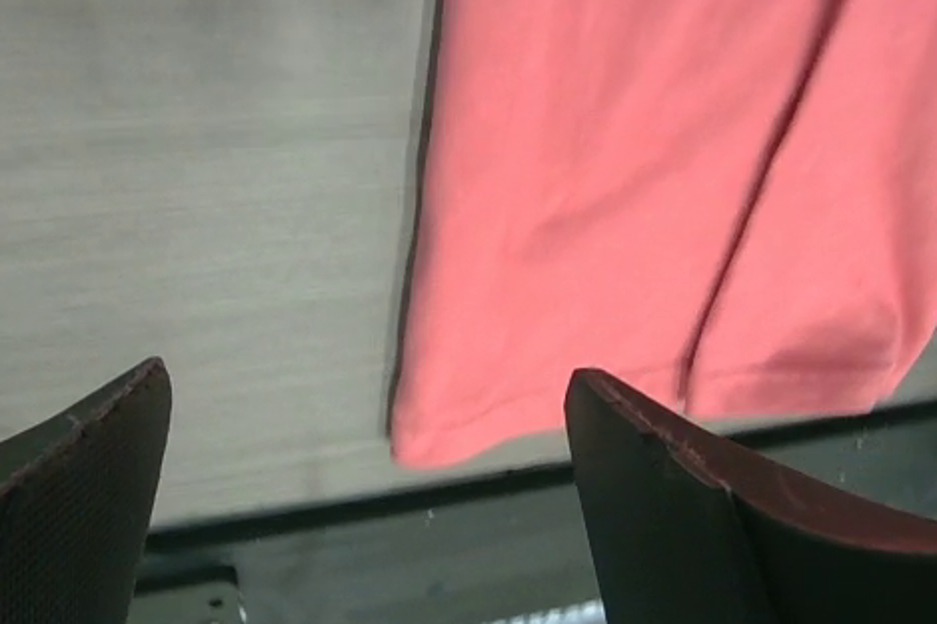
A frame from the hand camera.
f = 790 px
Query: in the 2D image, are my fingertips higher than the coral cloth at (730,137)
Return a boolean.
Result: False.
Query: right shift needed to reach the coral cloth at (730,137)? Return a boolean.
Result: True
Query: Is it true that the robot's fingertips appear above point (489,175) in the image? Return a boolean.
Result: False.
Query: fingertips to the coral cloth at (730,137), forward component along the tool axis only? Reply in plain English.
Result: Around 11.8 cm to go.
